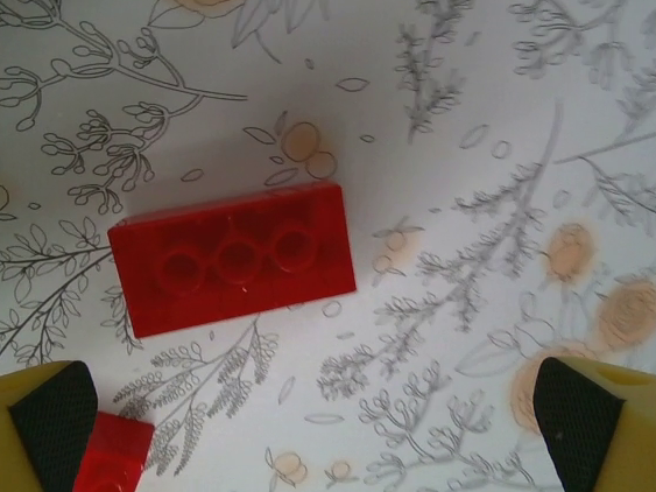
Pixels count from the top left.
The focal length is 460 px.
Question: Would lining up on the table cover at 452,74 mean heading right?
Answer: yes

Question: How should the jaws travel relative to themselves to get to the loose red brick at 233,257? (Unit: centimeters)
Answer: left: 2.2 cm, then up: 0.6 cm, then forward: 3.8 cm

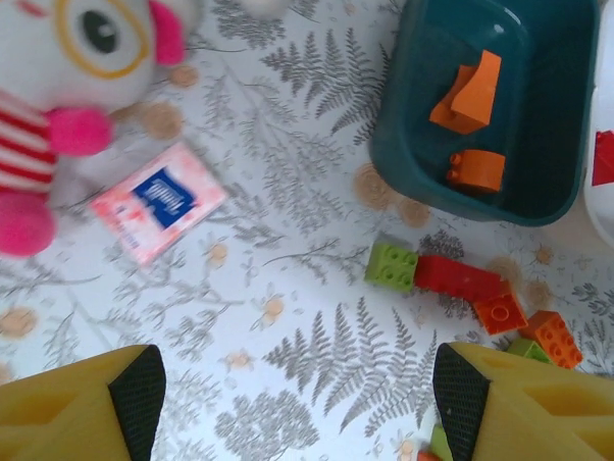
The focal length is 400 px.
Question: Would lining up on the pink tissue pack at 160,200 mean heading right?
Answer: no

